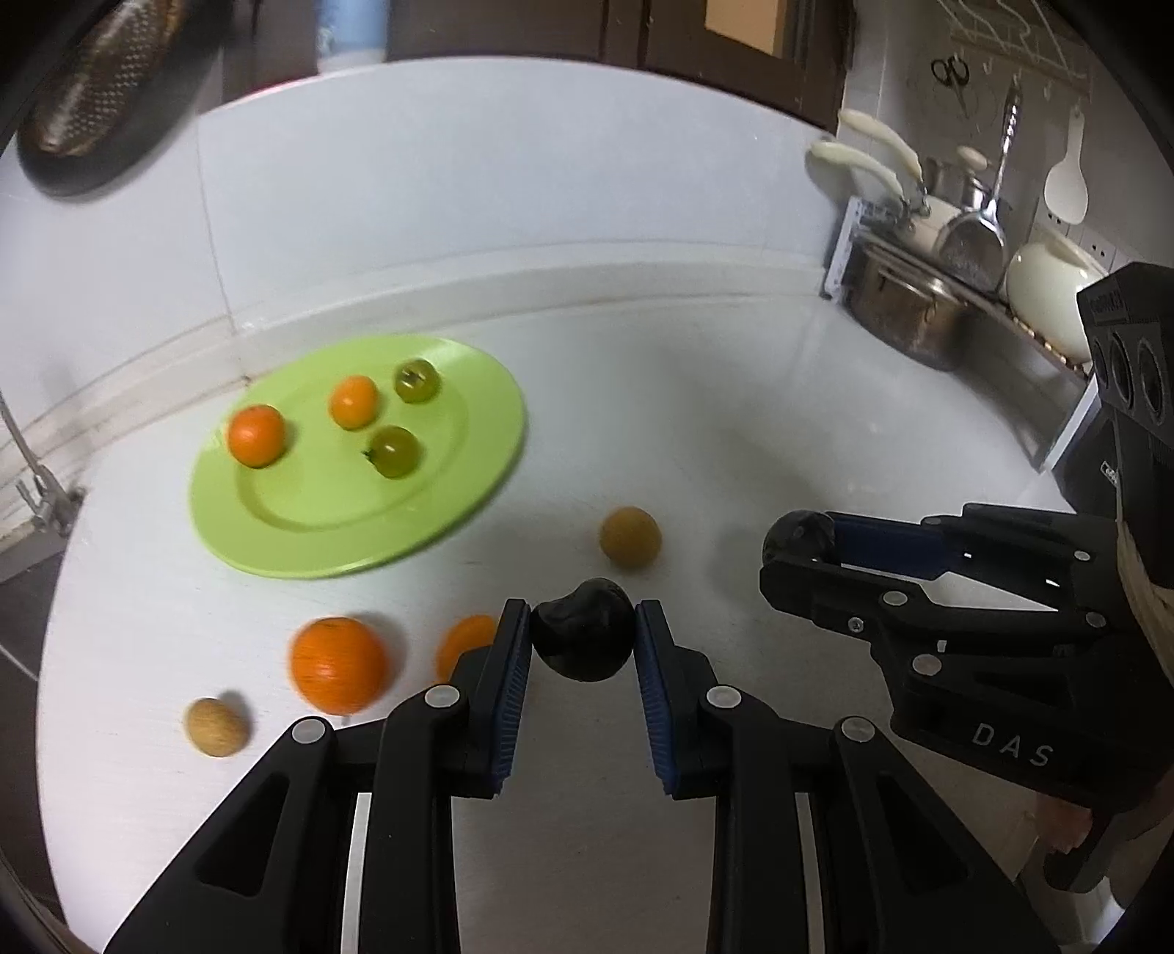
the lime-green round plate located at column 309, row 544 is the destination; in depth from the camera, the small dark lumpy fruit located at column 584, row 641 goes farther
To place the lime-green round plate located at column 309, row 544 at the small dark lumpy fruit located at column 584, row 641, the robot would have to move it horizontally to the right in the image.
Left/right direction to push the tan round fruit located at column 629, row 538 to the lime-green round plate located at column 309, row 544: left.
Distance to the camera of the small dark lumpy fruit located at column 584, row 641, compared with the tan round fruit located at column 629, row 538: closer.
